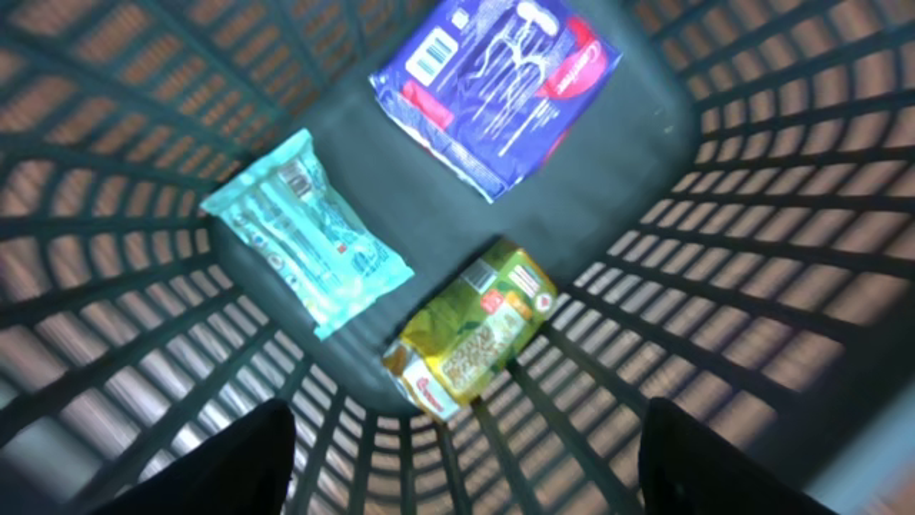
[request] Suppose the teal packet at pixel (x=290, y=216) stays put and the barcode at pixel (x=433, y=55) gets nudged toward it. Seen from the camera, does the barcode slide right or left? Answer in JSON.
[reply] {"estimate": "left"}
[request] Seen from the camera, does reaching the teal packet at pixel (x=290, y=216) from its right put the hand between the barcode and the teal packet at pixel (x=290, y=216)? Answer in JSON.
[reply] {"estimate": "yes"}
[request] Moving your eyes upward from the bottom of the picture, which do you hit first: the barcode or the teal packet at pixel (x=290, y=216)? Answer in JSON.
[reply] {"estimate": "the teal packet"}
[request] Rotating the picture 90 degrees counterclockwise, which would sit farther right, the teal packet at pixel (x=290, y=216) or the barcode? Answer in JSON.
[reply] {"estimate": "the teal packet"}
